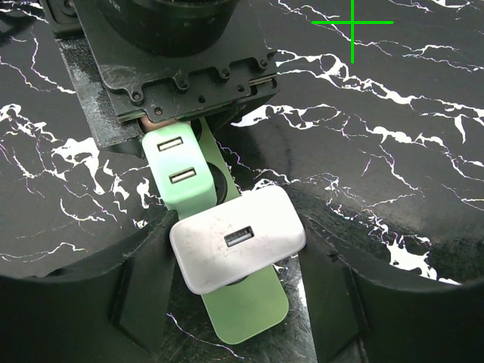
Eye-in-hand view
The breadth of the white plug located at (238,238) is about 3.2 centimetres.
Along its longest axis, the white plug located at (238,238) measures 5.5 centimetres.
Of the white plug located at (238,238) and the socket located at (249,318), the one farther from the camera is the socket.
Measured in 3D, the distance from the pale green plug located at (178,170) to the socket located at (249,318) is 11.4 centimetres.
